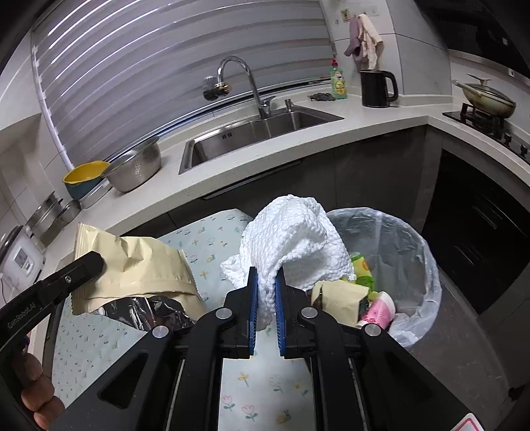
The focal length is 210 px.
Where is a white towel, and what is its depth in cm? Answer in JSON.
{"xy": [291, 234], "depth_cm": 11.2}
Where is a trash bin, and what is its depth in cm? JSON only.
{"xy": [401, 264], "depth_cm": 33.6}
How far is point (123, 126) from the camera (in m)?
0.782
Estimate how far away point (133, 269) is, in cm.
14.1
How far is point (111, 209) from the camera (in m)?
0.559
